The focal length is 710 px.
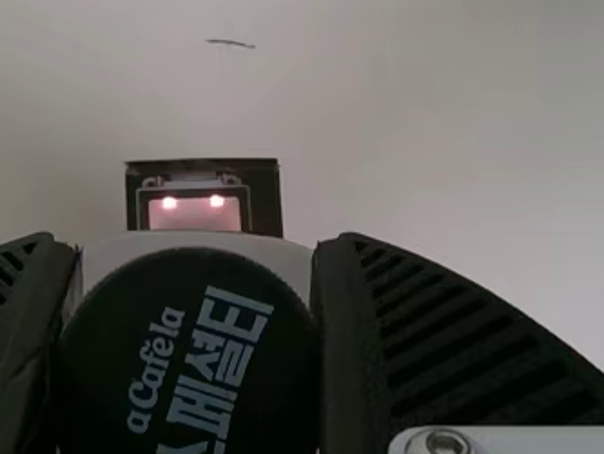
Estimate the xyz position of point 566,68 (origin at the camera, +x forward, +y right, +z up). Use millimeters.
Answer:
(379, 139, 84)

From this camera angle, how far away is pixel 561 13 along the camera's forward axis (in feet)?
1.25

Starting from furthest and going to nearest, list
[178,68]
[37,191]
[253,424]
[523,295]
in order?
[523,295] > [178,68] > [37,191] > [253,424]

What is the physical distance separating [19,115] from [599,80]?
295 millimetres

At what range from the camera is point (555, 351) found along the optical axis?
9.2cm

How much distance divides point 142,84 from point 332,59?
9.4 centimetres

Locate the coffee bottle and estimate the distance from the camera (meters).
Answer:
(189, 393), 0.097 meters

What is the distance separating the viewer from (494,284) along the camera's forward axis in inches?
14.00

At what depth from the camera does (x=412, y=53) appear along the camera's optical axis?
14.12 inches

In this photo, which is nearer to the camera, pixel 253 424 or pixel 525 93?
pixel 253 424

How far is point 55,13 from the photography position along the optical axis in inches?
12.49

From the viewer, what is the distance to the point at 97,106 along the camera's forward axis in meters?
0.32

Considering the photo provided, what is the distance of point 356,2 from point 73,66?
143 mm

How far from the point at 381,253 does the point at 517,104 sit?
279 millimetres

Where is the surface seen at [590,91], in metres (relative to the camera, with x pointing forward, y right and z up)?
(0.381, 0.151, 0.071)

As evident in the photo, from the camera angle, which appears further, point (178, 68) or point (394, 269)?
point (178, 68)

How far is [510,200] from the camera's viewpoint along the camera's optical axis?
363 mm

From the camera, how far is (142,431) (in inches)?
3.78
